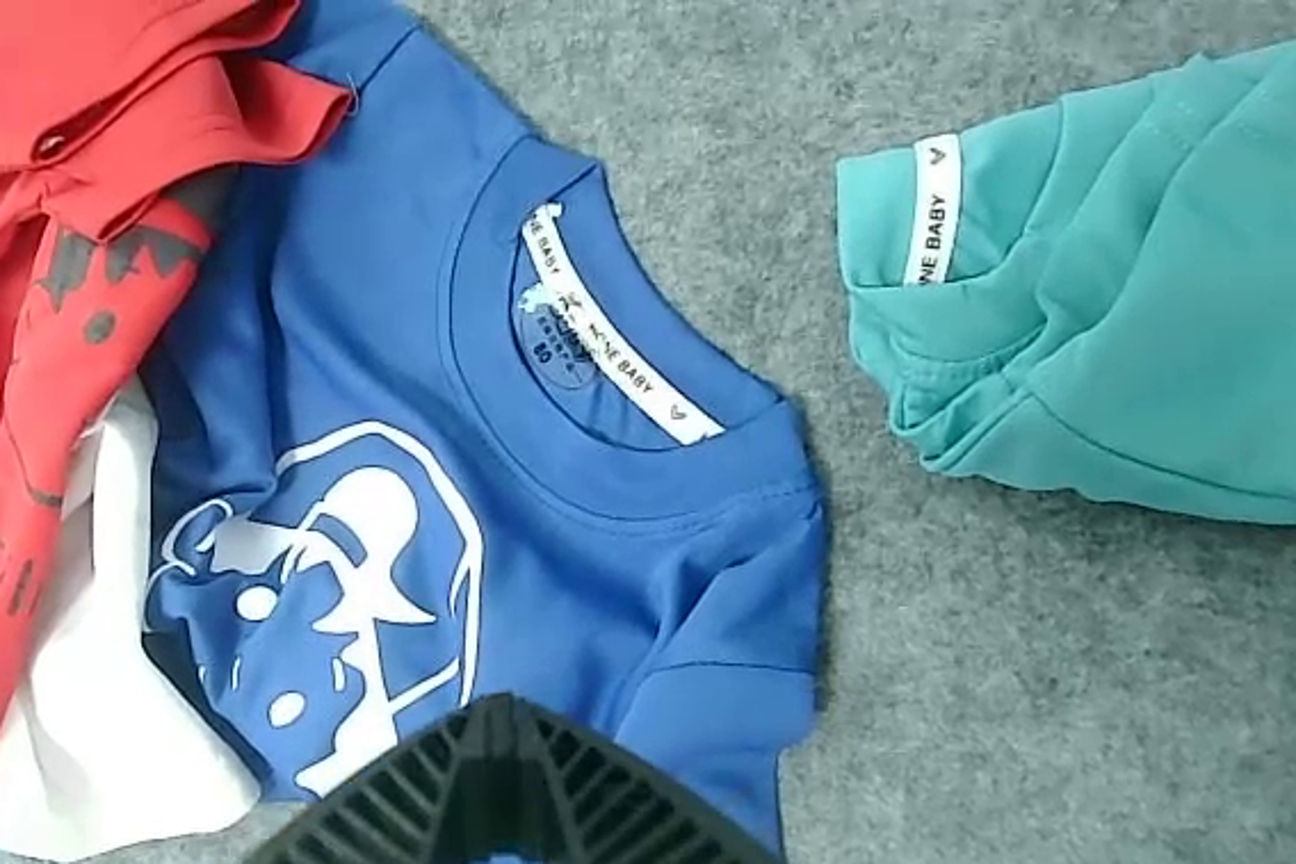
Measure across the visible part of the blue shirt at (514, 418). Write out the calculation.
Actual size: about 20.6 cm
Edges: (146, 382), (804, 447)
Apparent size = sqrt((804 - 146)^2 + (447 - 382)^2) = 661 px
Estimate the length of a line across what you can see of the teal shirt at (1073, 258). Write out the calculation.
Actual size: about 9.5 cm
Edges: (1073, 94), (1073, 488)
Apparent size = 488 - 94 = 394 px
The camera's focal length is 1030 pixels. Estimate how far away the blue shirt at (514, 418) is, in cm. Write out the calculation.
Distance = focal length * actual size / apparent size = 1030 * 20.6 / 661 = 32.1 cm
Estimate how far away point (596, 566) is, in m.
0.291
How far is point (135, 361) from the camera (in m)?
0.294
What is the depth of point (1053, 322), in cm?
23.2
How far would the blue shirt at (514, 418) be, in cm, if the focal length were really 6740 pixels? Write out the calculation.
Distance = focal length * actual size / apparent size = 6740 * 20.6 / 661 = 210.1 cm
